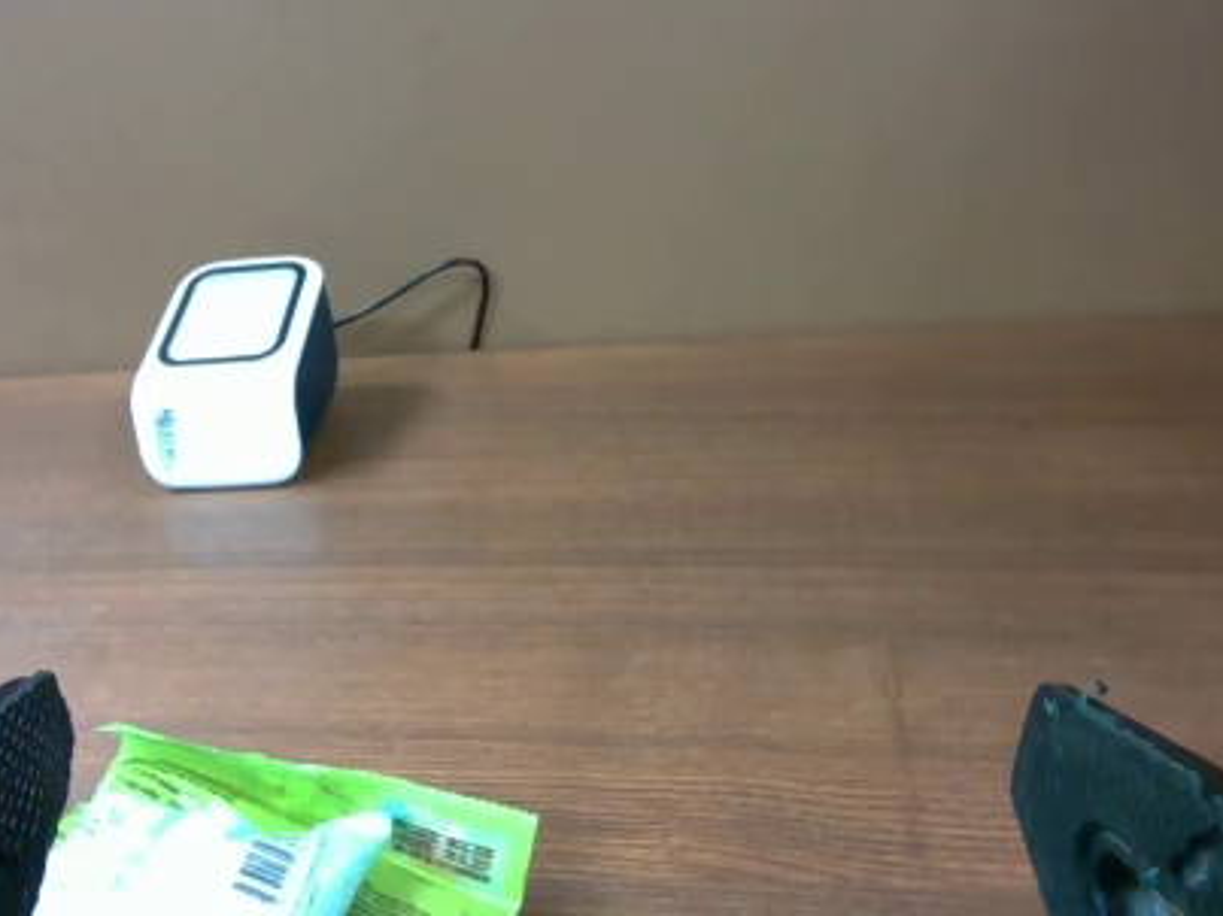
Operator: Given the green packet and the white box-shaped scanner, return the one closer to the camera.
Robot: the green packet
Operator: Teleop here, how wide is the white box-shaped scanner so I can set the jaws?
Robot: approx. 10.4cm
